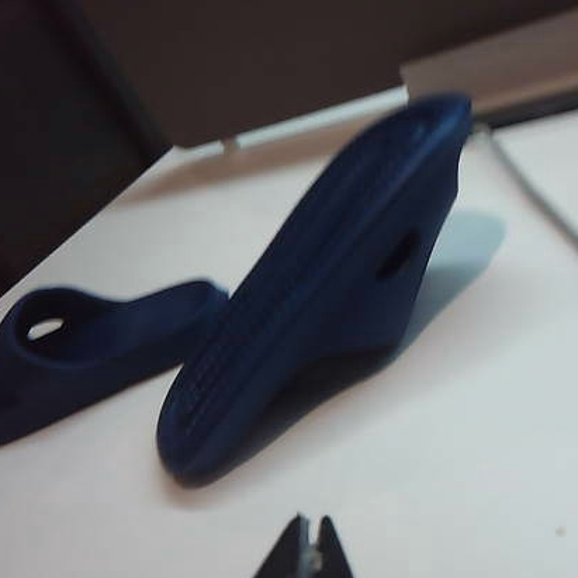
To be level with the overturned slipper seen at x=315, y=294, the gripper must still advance 22.6 centimetres.
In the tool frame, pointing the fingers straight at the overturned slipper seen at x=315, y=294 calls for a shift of 2.6 centimetres to the left and 10.7 centimetres down.
